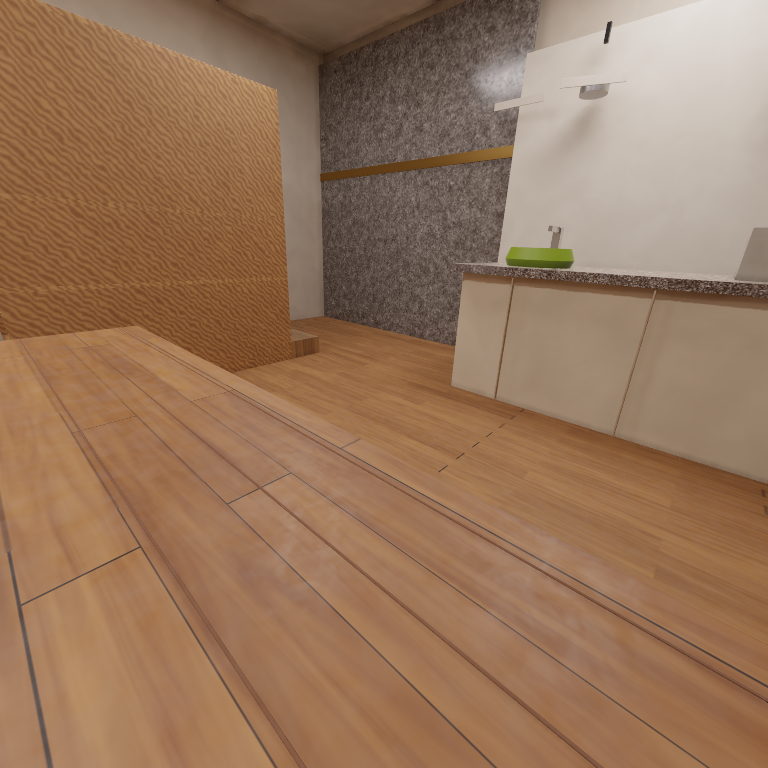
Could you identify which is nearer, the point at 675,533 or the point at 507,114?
the point at 675,533

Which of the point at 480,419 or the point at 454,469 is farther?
the point at 480,419

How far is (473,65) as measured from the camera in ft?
11.48

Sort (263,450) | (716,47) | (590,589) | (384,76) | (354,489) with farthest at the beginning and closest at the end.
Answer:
(384,76) > (716,47) > (263,450) > (354,489) > (590,589)

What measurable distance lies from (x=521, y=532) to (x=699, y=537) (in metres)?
1.58

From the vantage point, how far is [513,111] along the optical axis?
132.48 inches

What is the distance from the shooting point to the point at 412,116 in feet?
13.28

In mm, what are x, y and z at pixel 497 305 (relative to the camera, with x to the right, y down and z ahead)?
(843, -583, 2681)

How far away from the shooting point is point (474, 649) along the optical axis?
1.247 feet

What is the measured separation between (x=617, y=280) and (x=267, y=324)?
276.4 centimetres

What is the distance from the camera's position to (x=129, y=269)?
8.159 feet

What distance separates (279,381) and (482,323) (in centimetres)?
173.9

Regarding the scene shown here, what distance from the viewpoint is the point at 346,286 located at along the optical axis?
5.41 m

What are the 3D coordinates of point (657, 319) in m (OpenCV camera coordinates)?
(1.567, -0.369, 2.069)

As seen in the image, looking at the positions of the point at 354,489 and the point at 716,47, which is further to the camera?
the point at 716,47

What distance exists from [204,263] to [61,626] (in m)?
2.93

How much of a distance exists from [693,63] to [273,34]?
4.33 metres

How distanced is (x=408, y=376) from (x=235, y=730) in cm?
305.6

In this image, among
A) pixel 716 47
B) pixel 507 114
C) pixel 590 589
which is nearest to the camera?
pixel 590 589

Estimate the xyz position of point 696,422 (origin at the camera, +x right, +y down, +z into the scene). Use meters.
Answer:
(1.786, 0.220, 2.064)

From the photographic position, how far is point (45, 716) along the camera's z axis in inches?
12.37

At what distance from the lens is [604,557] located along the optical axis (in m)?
1.42

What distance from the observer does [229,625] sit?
394 millimetres
